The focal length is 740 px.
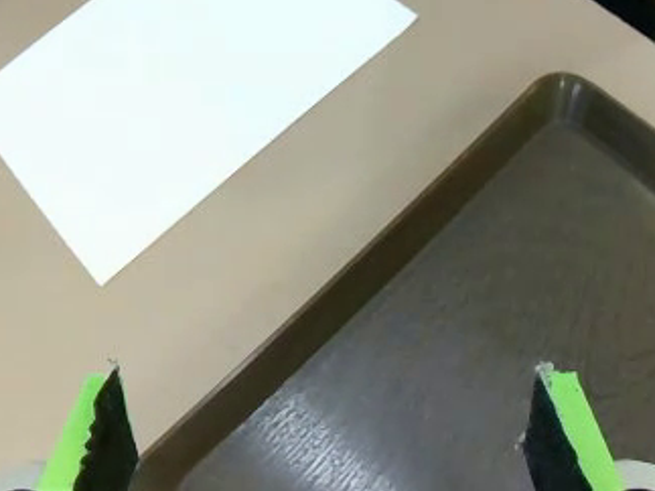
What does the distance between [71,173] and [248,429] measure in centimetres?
23.9

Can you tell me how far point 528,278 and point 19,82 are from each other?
438mm

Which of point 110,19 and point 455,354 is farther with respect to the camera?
point 110,19

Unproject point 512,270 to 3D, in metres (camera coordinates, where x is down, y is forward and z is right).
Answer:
(0.016, 0.432, 0.110)

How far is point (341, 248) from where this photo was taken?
1.516 ft

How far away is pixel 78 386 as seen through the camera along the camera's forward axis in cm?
46.3

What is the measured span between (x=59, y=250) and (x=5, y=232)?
0.057 meters

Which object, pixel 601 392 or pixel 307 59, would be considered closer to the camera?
pixel 601 392

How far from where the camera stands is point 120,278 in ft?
1.602

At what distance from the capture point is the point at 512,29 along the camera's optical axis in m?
0.497

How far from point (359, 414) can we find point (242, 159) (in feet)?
0.635

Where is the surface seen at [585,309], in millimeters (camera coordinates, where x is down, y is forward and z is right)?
(39, 413, 150)

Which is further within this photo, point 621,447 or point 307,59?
point 307,59

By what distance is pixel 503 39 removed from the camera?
494mm

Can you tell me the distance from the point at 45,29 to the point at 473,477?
0.494 m

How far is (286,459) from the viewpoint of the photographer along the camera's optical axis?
419 millimetres

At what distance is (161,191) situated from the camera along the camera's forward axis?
50.8cm

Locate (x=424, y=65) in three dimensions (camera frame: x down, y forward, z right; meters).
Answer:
(-0.124, 0.500, 0.068)

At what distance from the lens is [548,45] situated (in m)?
0.484

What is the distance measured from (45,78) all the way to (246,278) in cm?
26.4

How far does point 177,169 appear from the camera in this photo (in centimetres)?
51.2
